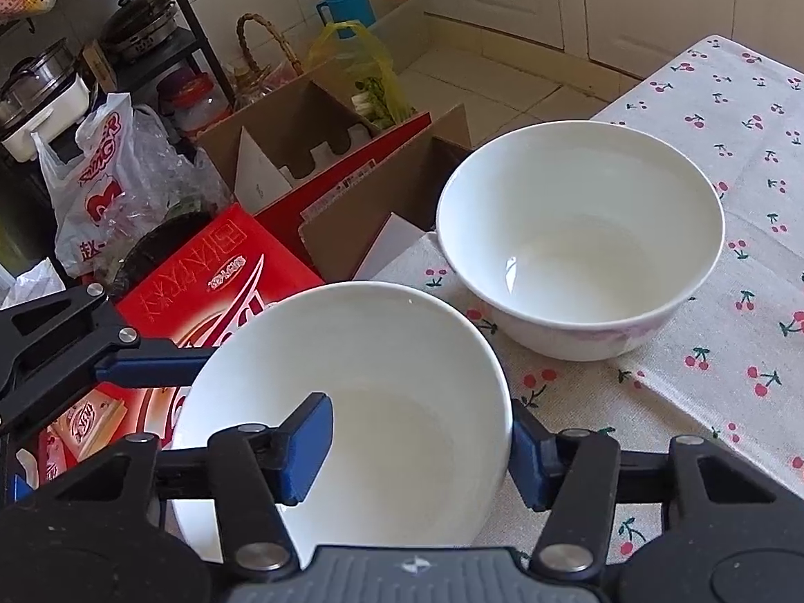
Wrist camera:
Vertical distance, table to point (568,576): 131 millimeters.
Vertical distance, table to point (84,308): 86 millimeters.
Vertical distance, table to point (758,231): 0 millimeters.
